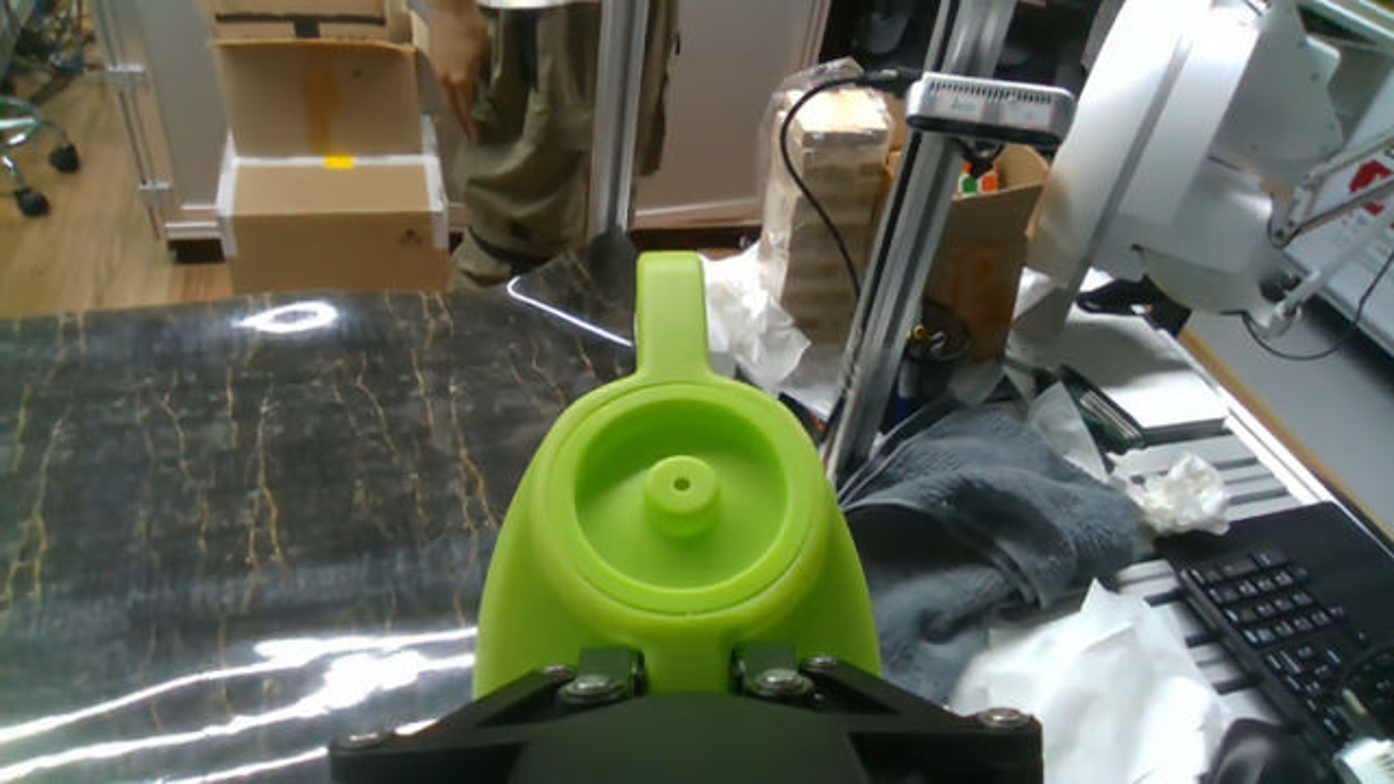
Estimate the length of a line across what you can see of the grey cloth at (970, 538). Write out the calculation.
Actual size: about 16.8 cm
Edge pixels: (893, 434), (1017, 602)
Apparent size = sqrt((1017 - 893)^2 + (602 - 434)^2) = 209 px
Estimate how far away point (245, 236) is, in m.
1.853
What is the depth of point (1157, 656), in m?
0.718
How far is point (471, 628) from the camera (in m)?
0.665
